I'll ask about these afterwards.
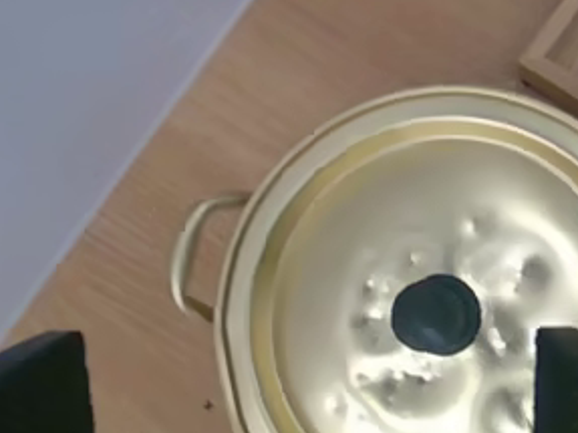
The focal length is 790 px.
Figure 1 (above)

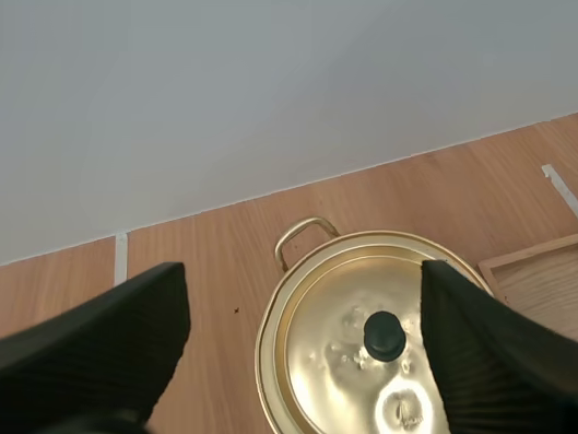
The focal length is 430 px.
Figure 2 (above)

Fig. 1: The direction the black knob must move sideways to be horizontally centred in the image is left.
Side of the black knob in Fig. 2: right.
